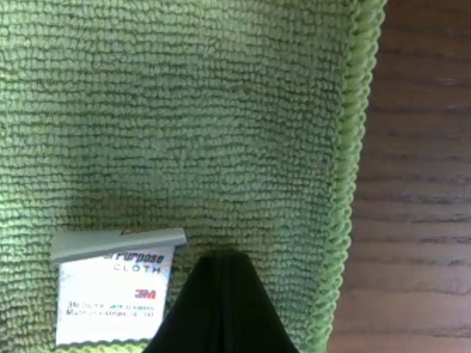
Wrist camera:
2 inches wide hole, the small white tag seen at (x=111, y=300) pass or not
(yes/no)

Yes

